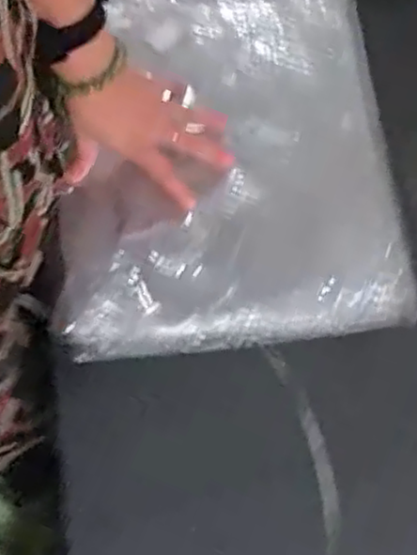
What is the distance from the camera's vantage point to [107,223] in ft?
2.086

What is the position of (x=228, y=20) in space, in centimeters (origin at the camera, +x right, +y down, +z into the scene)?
(2.1, -26.4, 69.4)

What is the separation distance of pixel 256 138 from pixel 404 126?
152 mm

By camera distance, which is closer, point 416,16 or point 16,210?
point 16,210

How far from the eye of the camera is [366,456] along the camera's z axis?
68.6 centimetres

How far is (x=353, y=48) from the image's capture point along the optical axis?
685 mm

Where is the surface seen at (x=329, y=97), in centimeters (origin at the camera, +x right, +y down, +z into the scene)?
(12.0, -18.0, 67.6)

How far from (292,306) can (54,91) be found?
0.267 metres

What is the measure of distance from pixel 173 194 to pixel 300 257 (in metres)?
0.129

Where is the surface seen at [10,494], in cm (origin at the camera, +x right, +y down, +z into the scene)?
(-22.7, 24.8, 84.7)

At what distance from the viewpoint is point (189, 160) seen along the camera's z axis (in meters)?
0.640

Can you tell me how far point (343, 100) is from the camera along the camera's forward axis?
67.5 centimetres

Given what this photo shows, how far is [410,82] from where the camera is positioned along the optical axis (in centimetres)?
69.6

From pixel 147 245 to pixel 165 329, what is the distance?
7.8 centimetres

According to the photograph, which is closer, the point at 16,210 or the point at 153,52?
the point at 16,210

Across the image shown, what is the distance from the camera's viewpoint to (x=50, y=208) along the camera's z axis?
0.523 meters

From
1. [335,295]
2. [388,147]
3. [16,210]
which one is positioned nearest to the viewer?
[16,210]

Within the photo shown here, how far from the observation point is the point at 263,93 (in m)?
0.676

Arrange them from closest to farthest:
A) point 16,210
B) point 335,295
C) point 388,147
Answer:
point 16,210, point 335,295, point 388,147

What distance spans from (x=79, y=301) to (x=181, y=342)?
0.092m

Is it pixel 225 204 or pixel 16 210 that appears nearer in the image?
pixel 16 210

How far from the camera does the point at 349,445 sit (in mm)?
690

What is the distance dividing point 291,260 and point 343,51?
23.1 centimetres
